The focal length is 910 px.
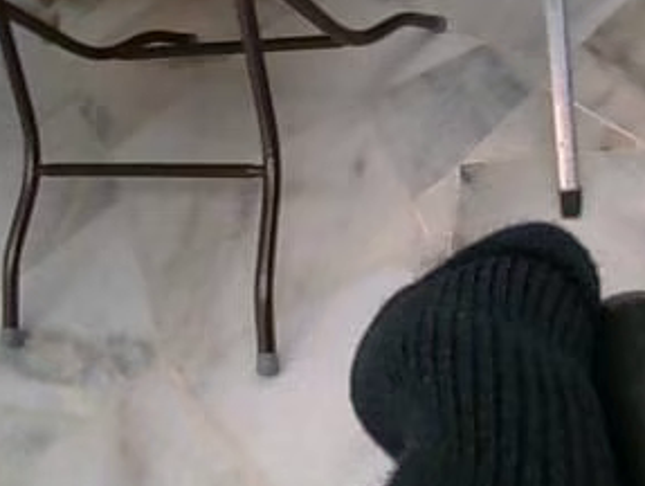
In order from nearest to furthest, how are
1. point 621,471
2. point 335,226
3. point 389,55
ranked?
point 621,471 < point 335,226 < point 389,55

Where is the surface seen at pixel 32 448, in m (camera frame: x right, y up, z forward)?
(-0.338, -0.242, 1.098)

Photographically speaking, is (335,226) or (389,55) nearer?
(335,226)

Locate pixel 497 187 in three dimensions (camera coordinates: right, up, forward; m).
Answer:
(0.210, 0.066, 1.079)

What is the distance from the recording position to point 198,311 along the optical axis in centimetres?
113.5

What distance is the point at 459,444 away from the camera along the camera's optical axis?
63 millimetres

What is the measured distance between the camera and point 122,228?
4.256ft

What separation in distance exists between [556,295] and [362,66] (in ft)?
4.22

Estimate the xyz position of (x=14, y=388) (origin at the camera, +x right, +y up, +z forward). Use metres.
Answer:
(-0.382, -0.182, 1.174)

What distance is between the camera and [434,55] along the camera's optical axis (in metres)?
1.29

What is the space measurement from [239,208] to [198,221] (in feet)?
0.20

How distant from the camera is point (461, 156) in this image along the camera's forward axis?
1139 millimetres

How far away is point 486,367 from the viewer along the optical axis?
6.8 cm

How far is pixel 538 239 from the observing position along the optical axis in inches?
3.23

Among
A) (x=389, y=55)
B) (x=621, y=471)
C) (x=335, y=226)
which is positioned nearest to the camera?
(x=621, y=471)

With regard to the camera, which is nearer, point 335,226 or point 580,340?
point 580,340

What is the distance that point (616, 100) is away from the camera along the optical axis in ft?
3.63

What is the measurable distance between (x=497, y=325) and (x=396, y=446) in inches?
0.50

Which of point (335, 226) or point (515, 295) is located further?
point (335, 226)

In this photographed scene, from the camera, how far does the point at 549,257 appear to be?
80 millimetres

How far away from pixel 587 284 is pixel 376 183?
1086mm

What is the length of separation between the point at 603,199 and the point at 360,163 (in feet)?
1.09

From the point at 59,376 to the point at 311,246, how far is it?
350 mm
